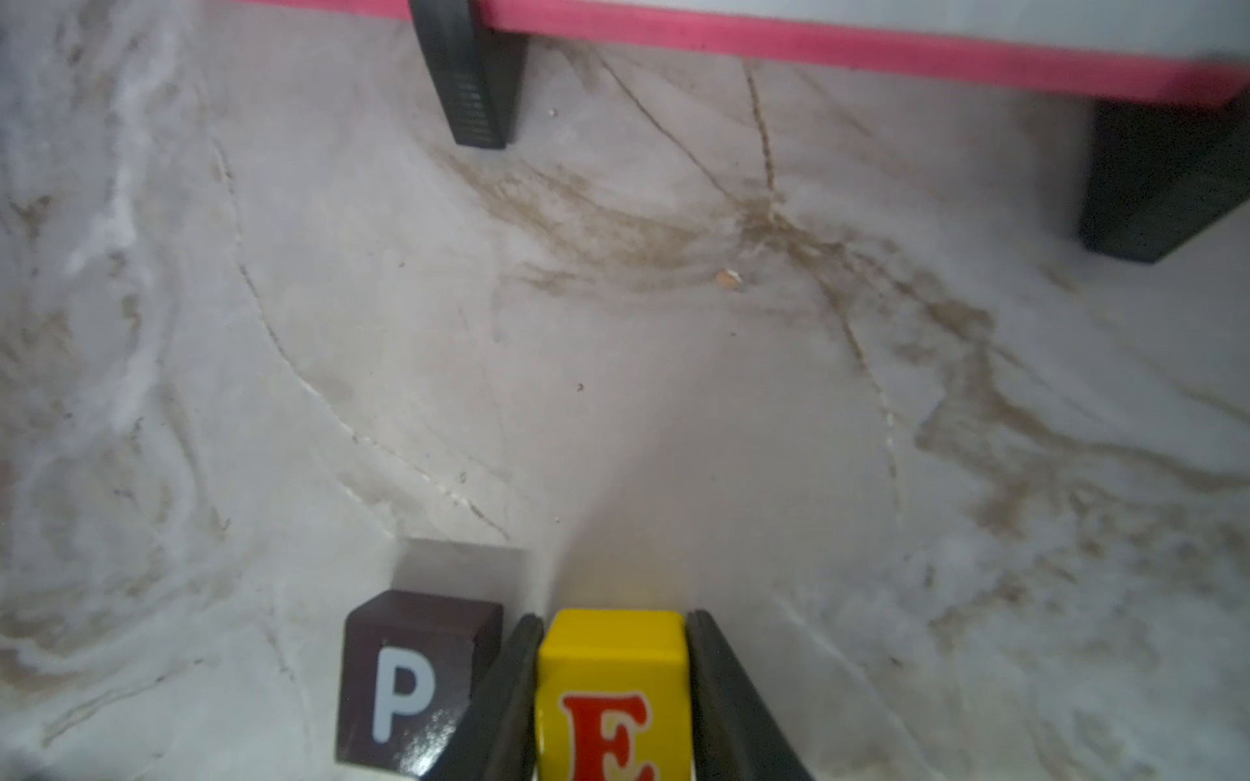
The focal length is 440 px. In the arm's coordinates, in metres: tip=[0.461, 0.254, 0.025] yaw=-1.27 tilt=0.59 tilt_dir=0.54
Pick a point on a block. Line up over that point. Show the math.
Block: pixel (614, 660)
Where the gripper would land: (619, 638)
Gap right in the picture ~ 0.002 m
Gap up in the picture ~ 0.004 m
Picture right, in the arm's axes = (cos(yaw), sin(yaw)) = (cos(-1.27), sin(-1.27)) = (0.296, -0.955)
Picture up, in the arm's axes = (-sin(yaw), cos(yaw)) = (0.955, 0.296)
Move = gap right * picture right + gap up * picture up = 0.002 * (0.296, -0.955) + 0.004 * (0.955, 0.296) = (0.004, -0.001) m
Goal = tip + move = (0.461, 0.254) + (0.004, -0.001) = (0.465, 0.253) m
Length of the move = sqrt(0.004**2 + (-0.001)**2) = 0.004 m
Already lined up (within 0.02 m)? 0.004 < 0.02, so yes
